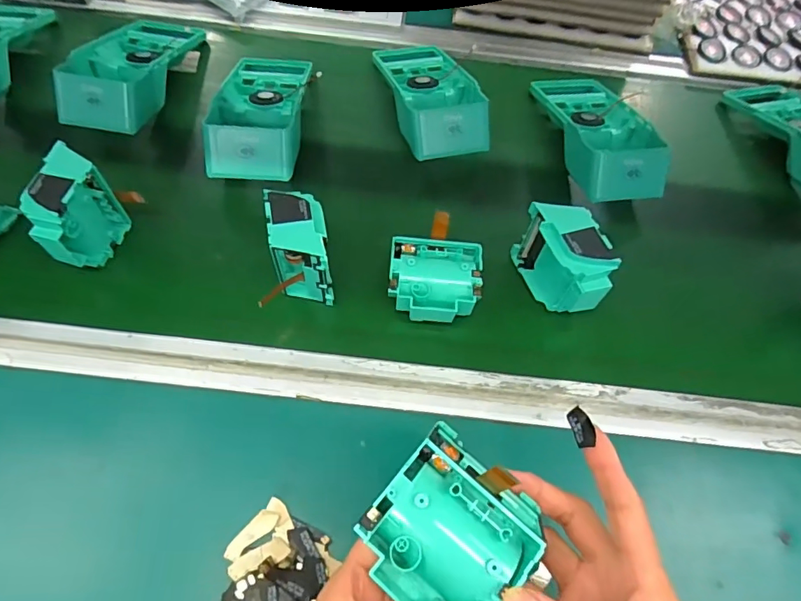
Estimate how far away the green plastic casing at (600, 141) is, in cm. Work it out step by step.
Edge pixels: (530, 83), (662, 195)
Real size ≈ 17.9 cm
Size in the image = √((662 - 530)² + (195 - 83)²) = 173 px
Focal length ≈ 480 px
Distance from the camera = focal length · real size / size in the image = 480 · 17.9 / 173 = 49.7 cm
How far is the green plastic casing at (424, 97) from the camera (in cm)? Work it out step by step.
Edge pixels: (372, 52), (489, 150)
Real size ≈ 16.0 cm
Size in the image = √((489 - 372)² + (150 - 52)²) = 153 px
Distance from the camera = focal length · real size / size in the image = 480 · 16.0 / 153 = 50.2 cm
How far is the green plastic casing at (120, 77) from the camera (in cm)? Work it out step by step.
Edge pixels: (59, 121), (204, 32)
Real size ≈ 17.9 cm
Size in the image = √((204 - 59)² + (121 - 32)²) = 170 px
Distance from the camera = focal length · real size / size in the image = 480 · 17.9 / 170 = 50.5 cm
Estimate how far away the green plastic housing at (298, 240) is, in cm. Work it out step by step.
Edge pixels: (292, 191), (304, 299)
Real size ≈ 8.8 cm
Size in the image = √((304 - 292)² + (299 - 191)²) = 109 px
Distance from the camera = focal length · real size / size in the image = 480 · 8.8 / 109 = 38.8 cm
